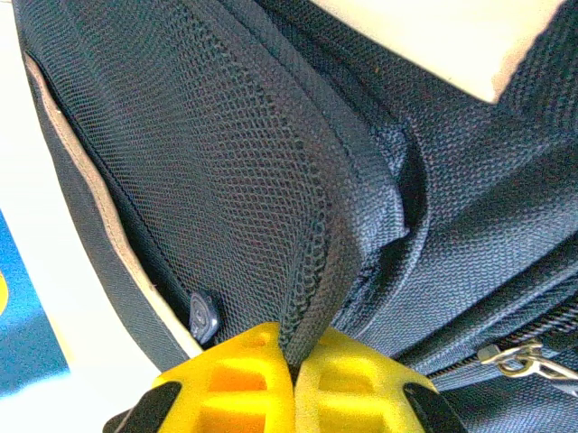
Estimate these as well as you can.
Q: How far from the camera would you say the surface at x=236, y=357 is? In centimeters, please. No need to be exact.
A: 7 centimeters.
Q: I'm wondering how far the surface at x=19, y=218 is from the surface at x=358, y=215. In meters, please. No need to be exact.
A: 0.66 meters.
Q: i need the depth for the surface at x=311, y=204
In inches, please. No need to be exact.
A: 3 inches.
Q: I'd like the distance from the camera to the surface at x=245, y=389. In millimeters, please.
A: 72 millimeters.
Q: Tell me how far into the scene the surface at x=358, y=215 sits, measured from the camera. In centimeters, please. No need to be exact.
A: 7 centimeters.
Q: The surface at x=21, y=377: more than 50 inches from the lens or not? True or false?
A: False.
